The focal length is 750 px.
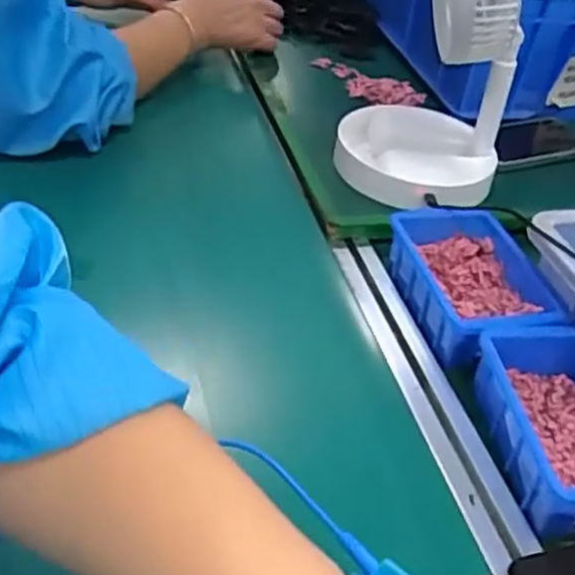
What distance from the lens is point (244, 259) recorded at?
957 mm

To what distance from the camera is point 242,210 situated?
0.921m

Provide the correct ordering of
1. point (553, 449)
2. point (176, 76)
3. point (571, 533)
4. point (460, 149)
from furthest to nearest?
1. point (176, 76)
2. point (460, 149)
3. point (553, 449)
4. point (571, 533)

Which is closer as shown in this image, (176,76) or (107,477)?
(107,477)

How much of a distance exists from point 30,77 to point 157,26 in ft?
0.750

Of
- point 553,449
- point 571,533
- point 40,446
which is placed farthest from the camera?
point 553,449

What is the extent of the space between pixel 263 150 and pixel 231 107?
0.061 metres

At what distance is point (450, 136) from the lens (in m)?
0.740

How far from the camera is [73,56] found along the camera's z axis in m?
0.667

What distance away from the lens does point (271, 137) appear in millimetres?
851

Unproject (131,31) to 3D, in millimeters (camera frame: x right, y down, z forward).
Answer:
(-171, -283, 839)

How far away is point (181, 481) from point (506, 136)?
2.191ft

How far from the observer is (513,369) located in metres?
0.532

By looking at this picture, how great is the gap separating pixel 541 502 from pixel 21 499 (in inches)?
12.08

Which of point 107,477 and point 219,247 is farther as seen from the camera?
point 219,247

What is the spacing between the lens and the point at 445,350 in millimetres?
559

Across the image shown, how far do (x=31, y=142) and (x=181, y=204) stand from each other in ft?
0.790

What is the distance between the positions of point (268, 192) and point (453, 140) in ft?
0.838

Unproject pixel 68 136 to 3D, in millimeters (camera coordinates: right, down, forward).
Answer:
(-200, -138, 698)

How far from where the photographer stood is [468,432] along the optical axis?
1.692ft

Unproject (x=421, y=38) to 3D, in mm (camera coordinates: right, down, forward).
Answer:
(163, -301, 899)

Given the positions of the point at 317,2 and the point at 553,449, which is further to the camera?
the point at 317,2

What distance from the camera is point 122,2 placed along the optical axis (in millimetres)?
940
